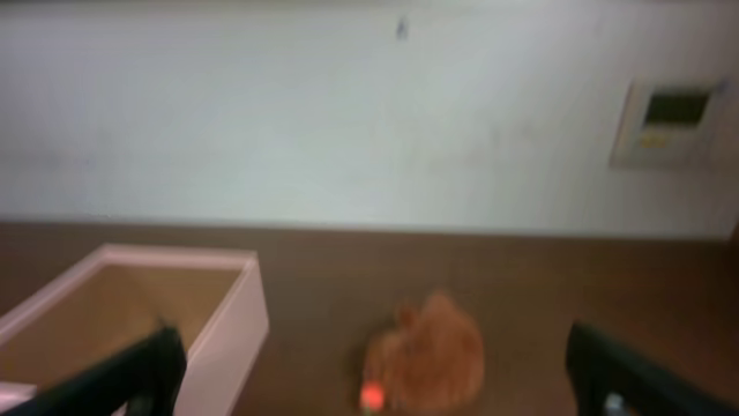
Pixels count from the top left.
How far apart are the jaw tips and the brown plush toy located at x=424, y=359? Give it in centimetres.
approximately 26.3 centimetres
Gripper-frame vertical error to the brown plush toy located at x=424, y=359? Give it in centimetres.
19.1 centimetres down
